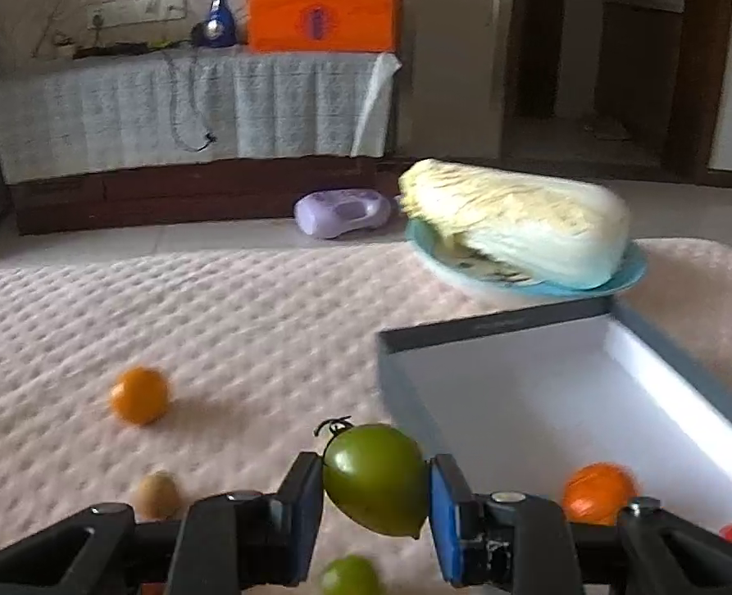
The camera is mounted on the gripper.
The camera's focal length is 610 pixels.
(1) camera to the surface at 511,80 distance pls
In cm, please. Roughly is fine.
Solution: The depth is 214 centimetres.
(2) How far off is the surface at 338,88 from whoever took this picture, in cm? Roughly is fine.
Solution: The depth is 165 centimetres.
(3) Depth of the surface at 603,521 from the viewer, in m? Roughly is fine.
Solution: About 0.24 metres from the camera.
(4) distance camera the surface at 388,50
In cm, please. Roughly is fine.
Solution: About 162 centimetres from the camera.
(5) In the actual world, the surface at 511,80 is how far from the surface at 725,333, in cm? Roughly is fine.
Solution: It comes to 192 centimetres.
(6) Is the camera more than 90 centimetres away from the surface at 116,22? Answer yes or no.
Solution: yes
